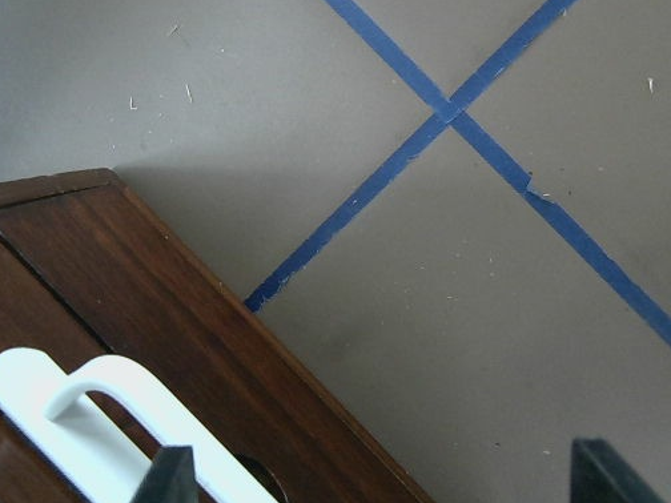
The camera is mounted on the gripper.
depth from camera for the surface at (99, 471)
0.20 metres.
Which has the lower depth value, the surface at (124, 333) or the surface at (519, 254)?
The surface at (124, 333).
Camera distance of the surface at (136, 189)?
0.36 metres.
What's the distance from my viewpoint to the surface at (304, 262)?
0.34 metres.
Work out how far the surface at (519, 474) is from the camera's viewpoint.
0.34 metres.
So how far away from us is the surface at (256, 15) in this picture?
0.32 metres.
